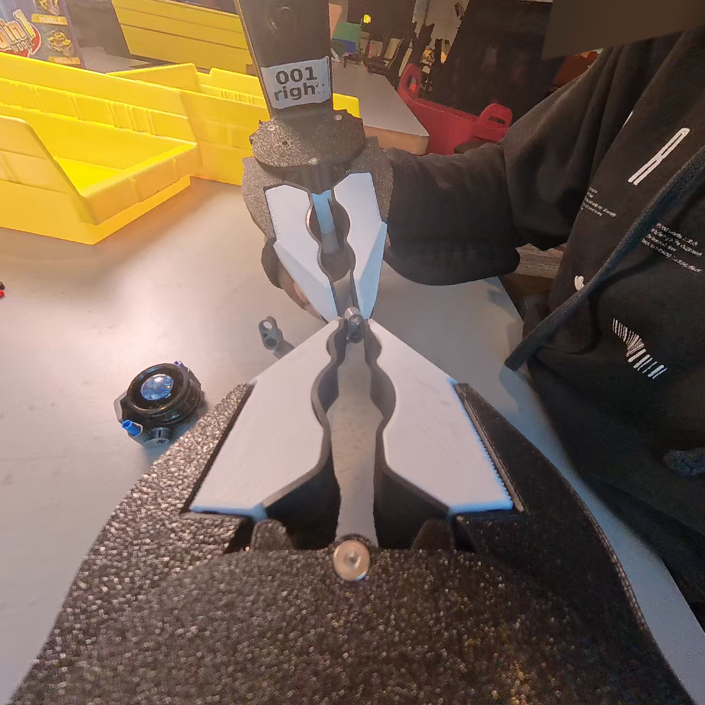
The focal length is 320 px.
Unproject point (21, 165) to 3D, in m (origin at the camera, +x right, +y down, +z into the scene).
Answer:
(-0.262, -0.148, 0.265)

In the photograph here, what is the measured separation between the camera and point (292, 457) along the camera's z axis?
0.074 metres

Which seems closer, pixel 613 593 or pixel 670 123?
pixel 613 593

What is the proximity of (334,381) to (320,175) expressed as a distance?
0.159 metres

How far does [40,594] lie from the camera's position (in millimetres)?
136

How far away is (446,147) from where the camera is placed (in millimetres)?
953

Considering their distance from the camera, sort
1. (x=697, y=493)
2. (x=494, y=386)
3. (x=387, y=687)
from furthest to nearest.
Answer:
(x=494, y=386) > (x=697, y=493) > (x=387, y=687)

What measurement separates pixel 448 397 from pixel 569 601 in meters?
0.050

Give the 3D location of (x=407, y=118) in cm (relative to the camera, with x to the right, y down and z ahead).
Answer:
(12.3, -51.3, 71.2)

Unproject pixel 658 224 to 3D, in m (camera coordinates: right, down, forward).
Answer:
(0.173, -0.072, 0.178)

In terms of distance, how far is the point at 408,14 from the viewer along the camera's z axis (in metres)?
3.753

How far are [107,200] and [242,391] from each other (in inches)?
12.58

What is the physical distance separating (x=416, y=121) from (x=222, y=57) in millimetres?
484

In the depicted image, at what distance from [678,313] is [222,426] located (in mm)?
214

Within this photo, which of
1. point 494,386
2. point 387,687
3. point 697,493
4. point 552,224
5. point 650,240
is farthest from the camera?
point 552,224

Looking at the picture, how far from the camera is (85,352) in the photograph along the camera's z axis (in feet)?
0.752

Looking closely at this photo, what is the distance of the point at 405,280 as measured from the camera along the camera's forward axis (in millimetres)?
352

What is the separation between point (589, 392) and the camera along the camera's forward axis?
19.9cm

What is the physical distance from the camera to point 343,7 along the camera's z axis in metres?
3.646

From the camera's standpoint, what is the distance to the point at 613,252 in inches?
7.46

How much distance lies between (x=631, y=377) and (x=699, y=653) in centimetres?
13.3

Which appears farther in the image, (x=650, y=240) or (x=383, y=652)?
(x=650, y=240)

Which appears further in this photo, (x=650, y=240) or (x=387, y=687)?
(x=650, y=240)
